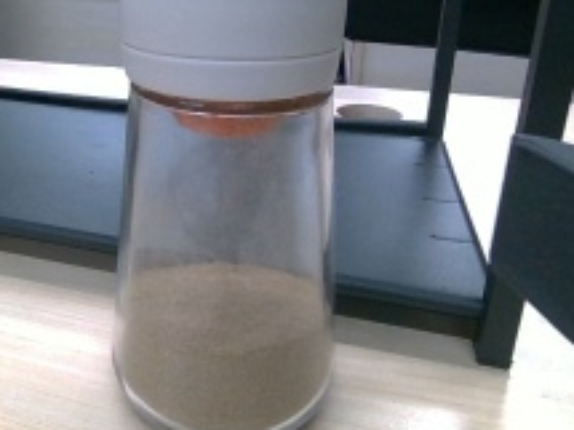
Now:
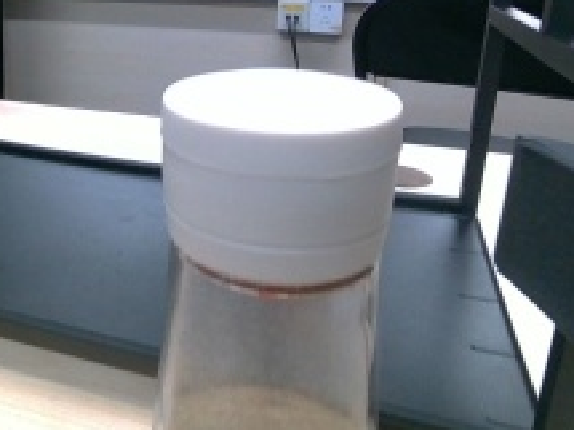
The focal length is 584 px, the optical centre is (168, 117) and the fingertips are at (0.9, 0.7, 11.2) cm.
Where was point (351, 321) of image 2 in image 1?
[309, 150]
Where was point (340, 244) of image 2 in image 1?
[293, 57]
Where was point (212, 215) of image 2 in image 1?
[166, 33]
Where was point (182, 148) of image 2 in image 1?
out of view
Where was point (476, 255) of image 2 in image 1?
[441, 168]
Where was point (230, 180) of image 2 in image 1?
out of view
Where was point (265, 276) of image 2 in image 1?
[220, 94]
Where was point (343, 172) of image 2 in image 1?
out of view
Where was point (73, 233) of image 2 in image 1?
[45, 157]
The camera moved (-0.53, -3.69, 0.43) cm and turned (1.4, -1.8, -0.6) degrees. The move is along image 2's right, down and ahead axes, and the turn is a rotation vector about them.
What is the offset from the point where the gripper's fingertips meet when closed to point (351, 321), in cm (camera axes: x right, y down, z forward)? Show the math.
Same point in image 1: (309, 150)
Lens distortion: small
Without the rotation = (309, 150) rotated by (-1.4, 1.8, 0.6) degrees = (328, 166)
Disparity in y = 166 - 321 = -155 px
Pixels from centre = 166 - 117 = 49 px
Depth = (focal length * move down - pixels from centre * move ahead) / disparity = (584 * (-3.69) - 49 * 0.43) / (-155) = (-2154.96 - 21.07) / (-155) = -2176.03 / (-155) = 14.0 cm
Right of the camera = (x - centre x) * depth / focal length = (351 - 168) * 14.0 / 584 = 4.4 cm
Down from the camera = (y - centre y) * depth / focal length = (321 - 117) * 14.0 / 584 = 4.9 cm
Offset = (right, down, depth) - fingertips = (4.4, 4.9, 14.0) - (0.9, 0.7, 11.2) = (3.5, 4.2, 2.8) cm
Between the fingers? no
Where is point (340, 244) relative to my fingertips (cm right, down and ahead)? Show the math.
Same point in image 1: (293, 57)
Lens distortion: small
Without the rotation = (293, 57) rotated by (-1.4, 1.8, 0.6) degrees = (313, 72)
Disparity in y = 72 - 244 = -172 px
Pixels from centre = 72 - 117 = -45 px
Depth = (focal length * move down - pixels from centre * move ahead) / disparity = (584 * (-3.69) - (-45) * 0.43) / (-172) = (-2154.96 - (-19.35)) / (-172) = -2135.61 / (-172) = 12.4 cm
Right of the camera = (x - centre x) * depth / focal length = (340 - 168) * 12.4 / 584 = 3.7 cm
Down from the camera = (y - centre y) * depth / focal length = (244 - 117) * 12.4 / 584 = 2.7 cm
Offset = (right, down, depth) - fingertips = (3.7, 2.7, 12.4) - (0.9, 0.7, 11.2) = (2.8, 2.0, 1.2) cm
Between the fingers? no
